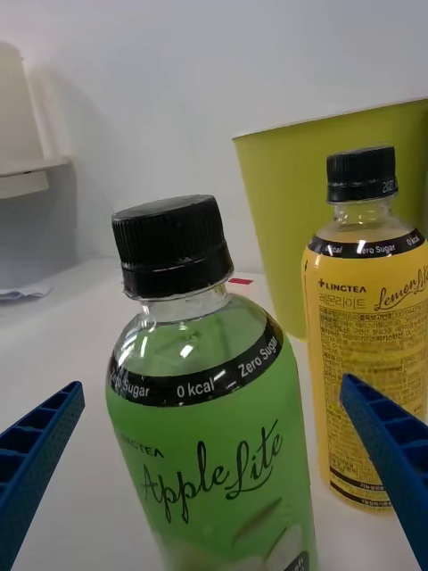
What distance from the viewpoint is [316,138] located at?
0.940ft

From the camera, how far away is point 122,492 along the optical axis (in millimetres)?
256

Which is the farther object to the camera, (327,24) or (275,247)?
(327,24)

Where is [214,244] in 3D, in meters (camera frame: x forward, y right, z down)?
(0.094, 0.000, -0.011)

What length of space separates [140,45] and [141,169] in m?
0.208

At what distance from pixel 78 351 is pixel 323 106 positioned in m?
0.455

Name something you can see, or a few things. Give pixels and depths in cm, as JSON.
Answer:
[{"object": "green bottle", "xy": [209, 419], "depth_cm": 8.8}]

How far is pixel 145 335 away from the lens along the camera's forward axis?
0.330 ft

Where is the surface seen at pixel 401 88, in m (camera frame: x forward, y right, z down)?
(0.388, 0.212, -0.221)

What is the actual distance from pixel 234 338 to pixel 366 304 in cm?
8.9

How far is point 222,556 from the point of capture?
10.3 centimetres

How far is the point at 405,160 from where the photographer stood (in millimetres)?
296

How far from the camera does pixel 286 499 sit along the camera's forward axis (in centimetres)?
10.6

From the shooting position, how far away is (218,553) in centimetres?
10.3

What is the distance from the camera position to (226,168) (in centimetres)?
57.5

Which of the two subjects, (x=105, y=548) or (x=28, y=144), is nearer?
(x=105, y=548)

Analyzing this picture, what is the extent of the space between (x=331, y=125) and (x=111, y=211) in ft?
2.081

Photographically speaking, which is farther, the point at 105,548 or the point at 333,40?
the point at 333,40
